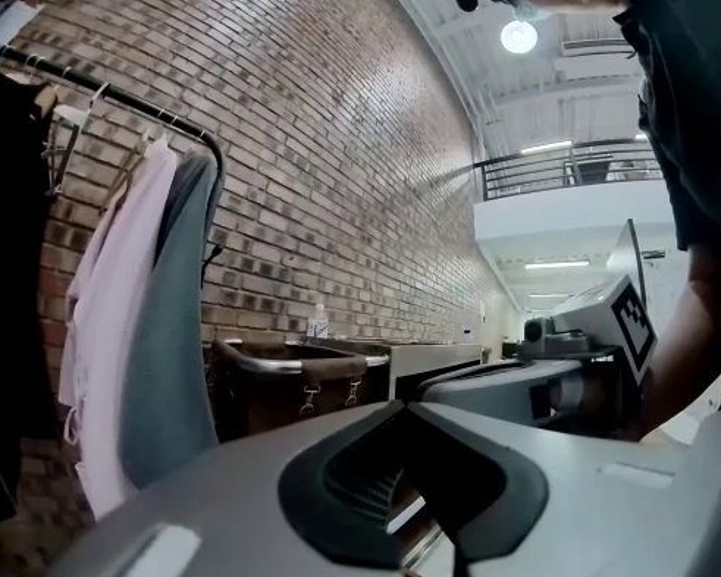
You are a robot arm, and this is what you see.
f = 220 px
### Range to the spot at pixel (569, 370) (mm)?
94 millimetres or so.

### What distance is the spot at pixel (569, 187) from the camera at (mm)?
2038 millimetres or so.

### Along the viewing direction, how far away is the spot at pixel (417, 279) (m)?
Its depth is about 1.591 metres.

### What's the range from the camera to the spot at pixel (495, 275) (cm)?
That's 405.9 centimetres.

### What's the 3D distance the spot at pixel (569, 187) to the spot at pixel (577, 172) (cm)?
They're about 46.3 centimetres apart.

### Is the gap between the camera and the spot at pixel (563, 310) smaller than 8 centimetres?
No.

